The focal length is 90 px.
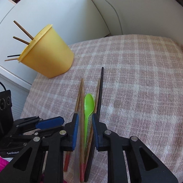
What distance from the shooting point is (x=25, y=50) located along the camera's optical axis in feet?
0.485

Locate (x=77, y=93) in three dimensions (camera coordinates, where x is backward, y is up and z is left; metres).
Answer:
(-0.197, -0.005, 0.032)

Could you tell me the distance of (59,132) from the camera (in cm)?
7.5

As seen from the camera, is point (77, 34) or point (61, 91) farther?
point (77, 34)

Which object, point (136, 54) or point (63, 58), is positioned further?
point (63, 58)

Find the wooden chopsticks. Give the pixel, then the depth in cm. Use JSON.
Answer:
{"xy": [81, 98], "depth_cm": 18.3}

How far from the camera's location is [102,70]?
18.9cm

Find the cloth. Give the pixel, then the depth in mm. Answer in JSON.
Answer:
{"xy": [143, 84], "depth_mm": 138}

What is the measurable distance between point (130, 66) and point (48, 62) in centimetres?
20.3

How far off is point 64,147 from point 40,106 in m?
0.232

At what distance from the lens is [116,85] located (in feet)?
0.533

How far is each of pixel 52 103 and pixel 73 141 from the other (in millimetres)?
175

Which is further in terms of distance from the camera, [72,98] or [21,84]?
[21,84]

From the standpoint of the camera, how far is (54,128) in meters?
0.119

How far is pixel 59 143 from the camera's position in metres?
0.061

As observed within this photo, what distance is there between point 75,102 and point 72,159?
12.5cm

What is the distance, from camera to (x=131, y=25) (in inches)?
10.51

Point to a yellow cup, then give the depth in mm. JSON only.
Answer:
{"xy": [49, 55], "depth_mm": 185}

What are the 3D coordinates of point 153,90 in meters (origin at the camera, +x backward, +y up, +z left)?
(-0.124, 0.003, -0.109)

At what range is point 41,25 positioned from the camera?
10.90 inches
